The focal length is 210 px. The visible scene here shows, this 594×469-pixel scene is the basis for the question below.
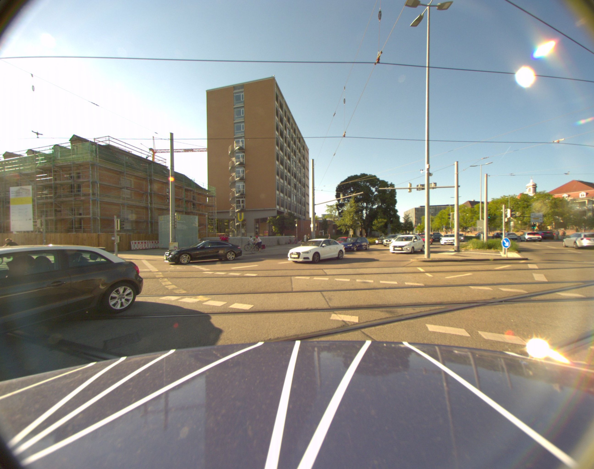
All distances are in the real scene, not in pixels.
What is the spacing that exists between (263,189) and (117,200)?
27459mm

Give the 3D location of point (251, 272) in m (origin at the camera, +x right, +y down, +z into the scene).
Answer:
(-2.10, 1.62, 9.43)

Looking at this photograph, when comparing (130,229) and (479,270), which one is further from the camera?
(130,229)

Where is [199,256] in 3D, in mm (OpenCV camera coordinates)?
(-6048, 1231, 12811)

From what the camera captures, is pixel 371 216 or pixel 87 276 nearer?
pixel 87 276

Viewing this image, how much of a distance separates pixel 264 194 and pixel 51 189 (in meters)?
32.5

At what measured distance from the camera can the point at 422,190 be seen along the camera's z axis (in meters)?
18.3

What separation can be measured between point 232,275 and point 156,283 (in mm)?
2682

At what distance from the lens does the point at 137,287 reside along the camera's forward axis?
14.7 feet

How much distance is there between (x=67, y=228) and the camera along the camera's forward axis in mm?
25277

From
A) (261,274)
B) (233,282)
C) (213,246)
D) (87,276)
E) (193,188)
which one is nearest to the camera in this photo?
(87,276)

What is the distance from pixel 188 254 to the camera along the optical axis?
42.2 feet

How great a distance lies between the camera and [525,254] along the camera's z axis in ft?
55.3

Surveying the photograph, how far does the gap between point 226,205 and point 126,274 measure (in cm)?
4946

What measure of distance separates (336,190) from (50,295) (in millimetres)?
68389

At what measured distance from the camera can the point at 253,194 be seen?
1945 inches

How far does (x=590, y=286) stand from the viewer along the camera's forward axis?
259 inches

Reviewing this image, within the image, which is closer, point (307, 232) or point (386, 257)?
point (386, 257)

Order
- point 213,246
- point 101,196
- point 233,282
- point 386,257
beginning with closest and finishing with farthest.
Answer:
point 233,282, point 213,246, point 386,257, point 101,196

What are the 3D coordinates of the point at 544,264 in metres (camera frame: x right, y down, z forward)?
(13.35, 1.49, 11.31)

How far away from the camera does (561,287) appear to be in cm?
650

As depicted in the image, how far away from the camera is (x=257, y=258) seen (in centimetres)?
1713

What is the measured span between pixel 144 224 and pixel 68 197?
796 centimetres
